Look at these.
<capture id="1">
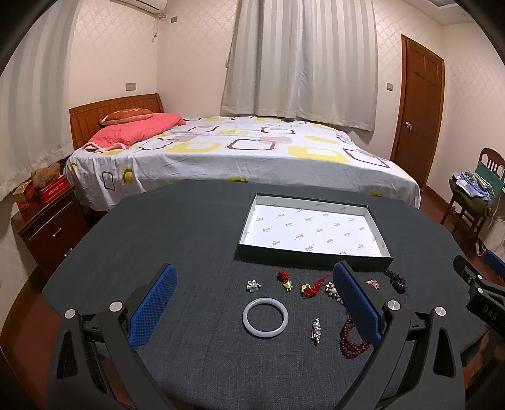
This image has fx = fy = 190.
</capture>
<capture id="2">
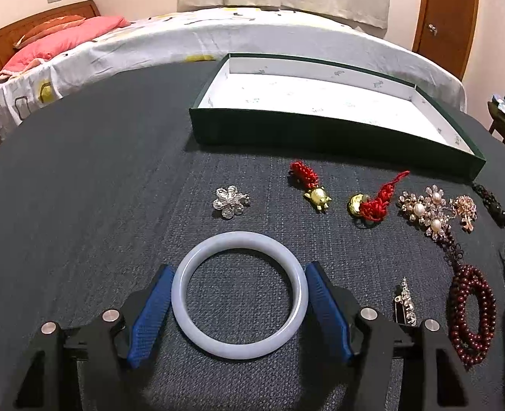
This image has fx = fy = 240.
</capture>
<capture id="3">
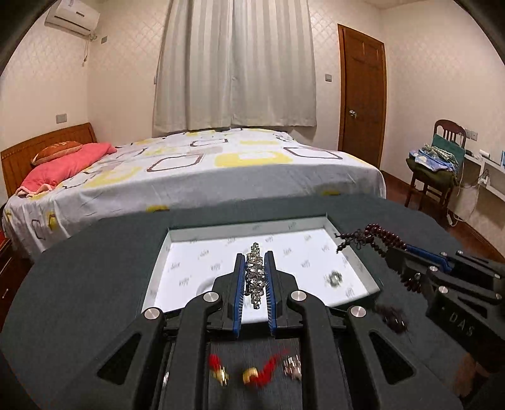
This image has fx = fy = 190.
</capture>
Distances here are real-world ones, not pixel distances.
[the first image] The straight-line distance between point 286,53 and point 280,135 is forty-seven inches.
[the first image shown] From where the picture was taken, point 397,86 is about fifty-five inches away.
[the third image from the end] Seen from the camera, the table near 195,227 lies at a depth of eighteen inches.
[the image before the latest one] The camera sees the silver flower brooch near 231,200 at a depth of six inches.
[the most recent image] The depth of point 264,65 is fifty-eight inches.
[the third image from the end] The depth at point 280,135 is forty-three inches.
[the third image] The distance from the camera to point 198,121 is sixty-five inches.
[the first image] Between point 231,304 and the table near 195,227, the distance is nine inches.
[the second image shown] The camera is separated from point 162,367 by three inches.
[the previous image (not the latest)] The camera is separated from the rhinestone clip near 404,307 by four inches.
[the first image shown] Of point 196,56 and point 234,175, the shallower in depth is point 234,175.
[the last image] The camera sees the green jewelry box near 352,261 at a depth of eleven inches.
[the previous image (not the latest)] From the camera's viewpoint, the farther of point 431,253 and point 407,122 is point 407,122.
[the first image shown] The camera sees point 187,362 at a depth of eight inches.
